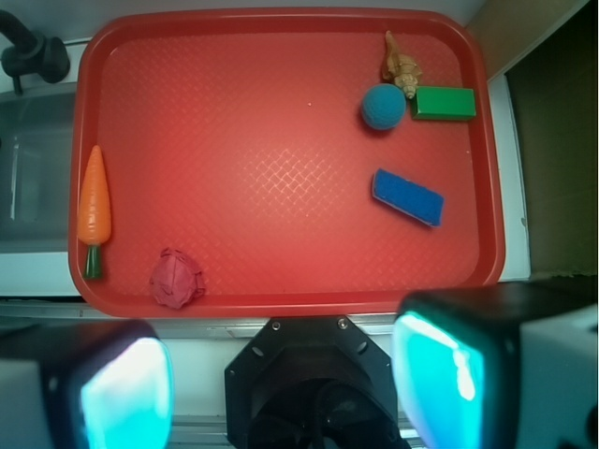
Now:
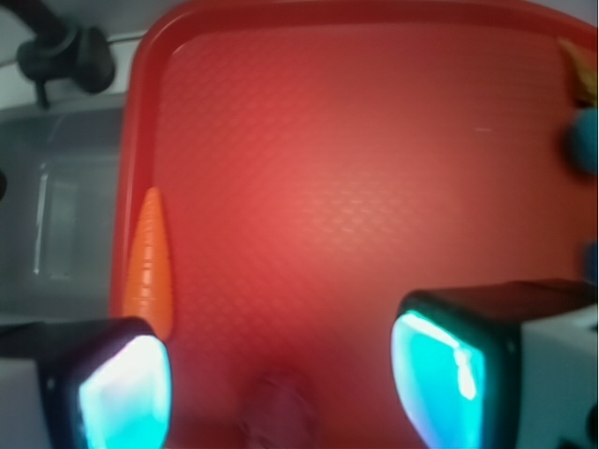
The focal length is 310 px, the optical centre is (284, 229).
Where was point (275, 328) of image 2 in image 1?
[181, 236]
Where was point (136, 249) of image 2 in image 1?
[85, 188]
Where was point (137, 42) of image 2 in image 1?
[84, 45]
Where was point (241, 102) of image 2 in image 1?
[157, 88]
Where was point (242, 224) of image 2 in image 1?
[159, 170]
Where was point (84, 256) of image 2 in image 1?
[49, 198]
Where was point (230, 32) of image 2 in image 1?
[150, 39]
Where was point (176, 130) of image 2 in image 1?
[112, 108]
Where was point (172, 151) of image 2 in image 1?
[110, 122]
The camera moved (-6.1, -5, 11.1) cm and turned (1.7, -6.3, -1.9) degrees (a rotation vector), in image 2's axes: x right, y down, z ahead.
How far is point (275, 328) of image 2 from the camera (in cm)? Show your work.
Match in image 1: (181, 236)
Lens distortion: small
With the camera's turn undone = (181, 236) rotated by (-1.7, 6.3, 1.9) degrees = (217, 242)
Disparity in y = 242 - 328 = -86 px
Pixels from centre = 242 - 229 = 13 px
Depth = (focal length × move down - pixels from centre × move ahead) / disparity = (310 × (-5) - 13 × 11.1) / (-86) = (-1550 - 144.3) / (-86) = -1694.3 / (-86) = 19.7 cm
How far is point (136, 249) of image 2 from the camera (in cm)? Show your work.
Match in image 1: (85, 188)
Lens distortion: too large to triangulate
Depth ≈ 20.4 cm
